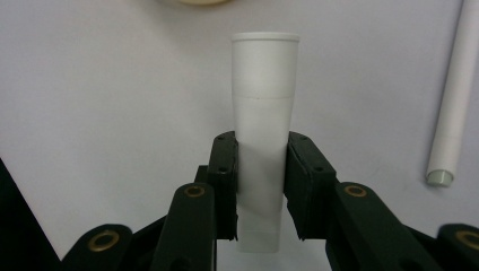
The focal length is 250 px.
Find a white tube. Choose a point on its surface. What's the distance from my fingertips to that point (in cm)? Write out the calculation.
Where the fingertips would meet: at (258, 149), depth ≈ 11.2 cm
White tube: at (260, 129), depth ≈ 8.6 cm
Ahead = object depth - fingertip depth = 8.6 - 11.2 = -2.6 cm
Right of the fingertips ≈ -0.1 cm
Down from the fingertips ≈ -0.9 cm
Distance = √(ahead² + right² + down²) = √((-2.6)² + (-0.1)² + (-0.9)²) = 2.8 cm
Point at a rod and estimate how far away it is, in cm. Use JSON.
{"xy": [455, 95], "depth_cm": 15.2}
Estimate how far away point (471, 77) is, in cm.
15.5
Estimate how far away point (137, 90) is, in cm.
17.4
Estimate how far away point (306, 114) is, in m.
0.16
